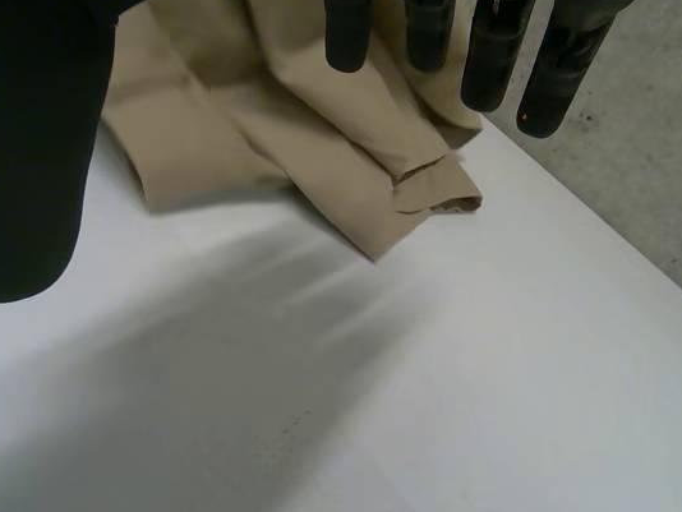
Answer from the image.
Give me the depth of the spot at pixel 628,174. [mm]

599

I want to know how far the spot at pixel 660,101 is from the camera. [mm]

562

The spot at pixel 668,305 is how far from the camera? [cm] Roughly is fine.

56

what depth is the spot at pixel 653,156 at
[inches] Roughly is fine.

23

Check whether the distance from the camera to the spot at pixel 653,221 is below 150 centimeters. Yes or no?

yes

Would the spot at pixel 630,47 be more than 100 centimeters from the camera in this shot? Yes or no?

no

